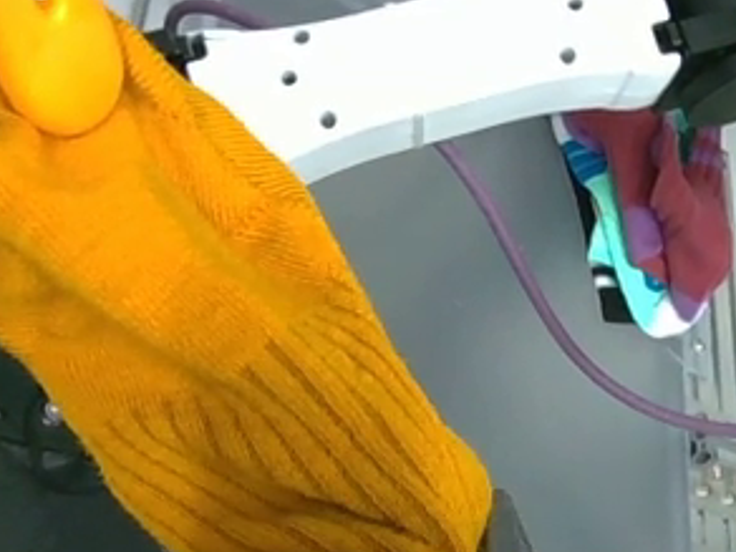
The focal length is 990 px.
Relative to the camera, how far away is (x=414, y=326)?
2.045 ft

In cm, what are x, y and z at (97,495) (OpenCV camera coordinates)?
(-12.6, 10.3, 47.3)

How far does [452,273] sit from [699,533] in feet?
0.881

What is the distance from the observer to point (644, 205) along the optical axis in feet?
2.326

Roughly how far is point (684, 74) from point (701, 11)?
0.026m

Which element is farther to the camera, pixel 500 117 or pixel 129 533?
pixel 129 533

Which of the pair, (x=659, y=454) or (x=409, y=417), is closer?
(x=409, y=417)

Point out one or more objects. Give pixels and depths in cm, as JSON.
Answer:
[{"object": "mustard sock", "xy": [180, 359], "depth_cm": 12.3}]

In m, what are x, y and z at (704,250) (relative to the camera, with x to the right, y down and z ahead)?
(0.243, -0.019, 0.695)

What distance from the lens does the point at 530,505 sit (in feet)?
2.030

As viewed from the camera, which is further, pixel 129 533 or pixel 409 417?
pixel 129 533

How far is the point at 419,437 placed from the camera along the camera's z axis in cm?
12.0

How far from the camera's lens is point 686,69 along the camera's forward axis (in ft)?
1.335

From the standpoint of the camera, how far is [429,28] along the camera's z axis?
0.404m

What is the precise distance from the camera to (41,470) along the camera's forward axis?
1.522 ft

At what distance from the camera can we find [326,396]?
0.389ft

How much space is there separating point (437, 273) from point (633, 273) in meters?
0.165

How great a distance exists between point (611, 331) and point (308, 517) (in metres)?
0.635
